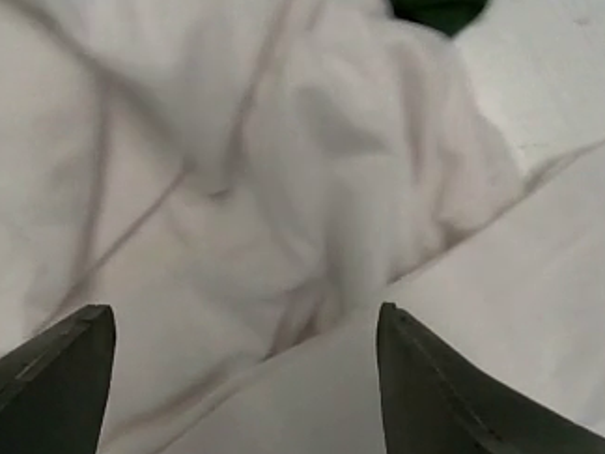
Operator: Estimate the camera's range to the surface at 30,383. A rough figure will do.
Robot: Roughly 10 centimetres.
Operator: Estimate the camera's range to the surface at 430,2. A rough figure will do.
Robot: Roughly 26 centimetres.
Operator: Estimate the camera's range to the surface at 232,262. A rough figure will do.
Robot: Roughly 27 centimetres.
Operator: Estimate the camera's range to the surface at 127,51. A rough figure will do.
Robot: Roughly 21 centimetres.
